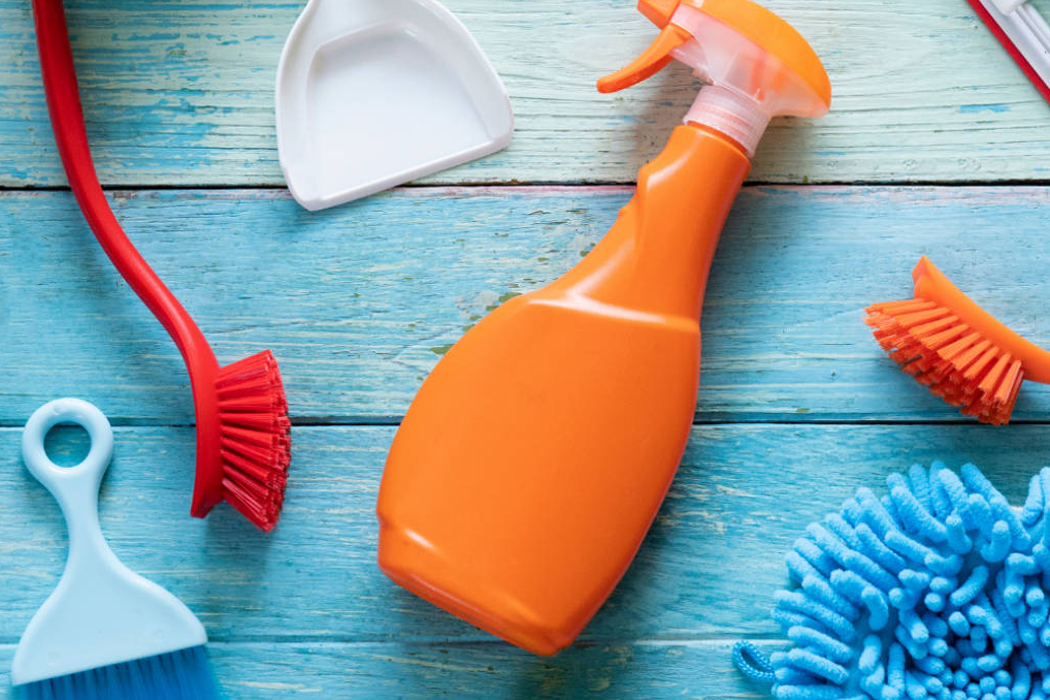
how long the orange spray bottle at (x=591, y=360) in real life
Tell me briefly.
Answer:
The actual length of the orange spray bottle at (x=591, y=360) is close to 10 inches.
